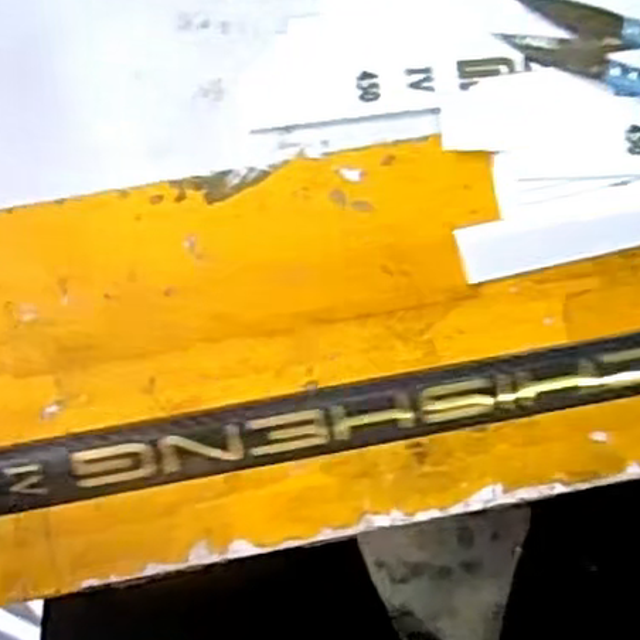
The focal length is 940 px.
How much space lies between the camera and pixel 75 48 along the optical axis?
0.986 feet

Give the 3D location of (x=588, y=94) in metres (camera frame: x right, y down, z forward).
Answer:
(0.080, -0.067, 0.283)

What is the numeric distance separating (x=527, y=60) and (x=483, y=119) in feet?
0.075

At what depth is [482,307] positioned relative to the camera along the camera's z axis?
0.273 m

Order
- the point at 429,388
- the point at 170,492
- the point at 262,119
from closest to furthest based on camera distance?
the point at 429,388 → the point at 170,492 → the point at 262,119

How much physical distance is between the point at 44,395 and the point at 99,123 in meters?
0.085

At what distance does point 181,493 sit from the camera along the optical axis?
264 mm

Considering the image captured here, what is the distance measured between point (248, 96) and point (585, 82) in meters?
0.101

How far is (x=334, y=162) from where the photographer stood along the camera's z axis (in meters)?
0.286

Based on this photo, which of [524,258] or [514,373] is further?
[524,258]

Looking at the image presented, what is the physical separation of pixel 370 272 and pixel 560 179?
6.3 centimetres

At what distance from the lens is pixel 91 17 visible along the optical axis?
301 millimetres

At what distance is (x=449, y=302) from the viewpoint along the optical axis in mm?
274

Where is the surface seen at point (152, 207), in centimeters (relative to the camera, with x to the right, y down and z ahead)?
(-4.9, -3.2, 28.4)

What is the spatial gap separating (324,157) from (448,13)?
0.190 feet

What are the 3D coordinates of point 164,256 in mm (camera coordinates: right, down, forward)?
(-45, -18, 280)

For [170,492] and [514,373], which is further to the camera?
[170,492]

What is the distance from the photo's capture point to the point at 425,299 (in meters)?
0.275

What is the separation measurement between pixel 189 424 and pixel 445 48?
0.144 m

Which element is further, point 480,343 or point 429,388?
point 480,343

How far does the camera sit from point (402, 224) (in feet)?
0.916

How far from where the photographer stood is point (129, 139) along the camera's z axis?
0.960 ft

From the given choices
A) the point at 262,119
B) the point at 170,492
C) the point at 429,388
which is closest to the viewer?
the point at 429,388
